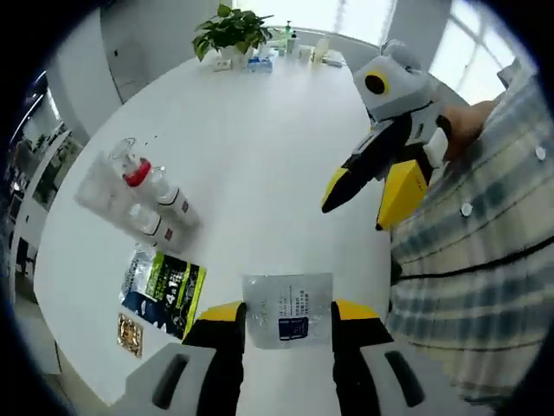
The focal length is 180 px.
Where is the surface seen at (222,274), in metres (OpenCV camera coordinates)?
(-0.089, 0.078, 0.242)

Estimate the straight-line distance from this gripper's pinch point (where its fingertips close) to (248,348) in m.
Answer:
0.150

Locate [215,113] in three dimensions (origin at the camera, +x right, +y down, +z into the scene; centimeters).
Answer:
(-19.0, -29.2, 41.8)

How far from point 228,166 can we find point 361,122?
385mm

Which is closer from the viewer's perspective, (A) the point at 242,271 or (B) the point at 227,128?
(A) the point at 242,271

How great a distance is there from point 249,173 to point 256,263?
164 mm

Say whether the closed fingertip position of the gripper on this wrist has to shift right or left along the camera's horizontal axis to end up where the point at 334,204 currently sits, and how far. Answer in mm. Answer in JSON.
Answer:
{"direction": "right", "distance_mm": 50}

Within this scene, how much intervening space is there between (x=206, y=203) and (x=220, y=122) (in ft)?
0.793

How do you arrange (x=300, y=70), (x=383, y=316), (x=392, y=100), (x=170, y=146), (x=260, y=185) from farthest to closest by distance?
(x=300, y=70) > (x=170, y=146) > (x=260, y=185) > (x=383, y=316) > (x=392, y=100)

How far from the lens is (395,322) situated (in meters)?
0.202

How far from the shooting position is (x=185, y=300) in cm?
21.6

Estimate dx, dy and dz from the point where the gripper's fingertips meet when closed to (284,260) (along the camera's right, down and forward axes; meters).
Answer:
(0.002, 0.008, 0.133)

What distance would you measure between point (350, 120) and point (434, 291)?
0.461m

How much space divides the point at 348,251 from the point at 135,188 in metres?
0.309

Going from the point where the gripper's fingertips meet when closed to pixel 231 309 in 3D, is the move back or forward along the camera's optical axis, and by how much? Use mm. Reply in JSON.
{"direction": "back", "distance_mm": 30}

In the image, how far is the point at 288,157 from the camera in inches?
13.67

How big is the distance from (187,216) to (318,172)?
0.792ft

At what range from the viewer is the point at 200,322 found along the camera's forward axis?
0.072 metres

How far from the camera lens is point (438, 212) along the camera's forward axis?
0.175 metres

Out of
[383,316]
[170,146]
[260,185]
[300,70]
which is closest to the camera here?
[383,316]

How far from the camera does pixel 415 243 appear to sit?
21.2 centimetres

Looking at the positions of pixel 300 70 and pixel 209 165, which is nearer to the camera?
pixel 209 165

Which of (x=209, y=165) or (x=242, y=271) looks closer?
(x=242, y=271)

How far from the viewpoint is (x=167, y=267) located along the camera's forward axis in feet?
0.766

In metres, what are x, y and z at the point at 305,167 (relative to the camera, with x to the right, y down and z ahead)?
(0.039, -0.098, 0.338)

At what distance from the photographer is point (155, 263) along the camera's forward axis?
23.4 centimetres

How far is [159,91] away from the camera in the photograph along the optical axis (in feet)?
1.766
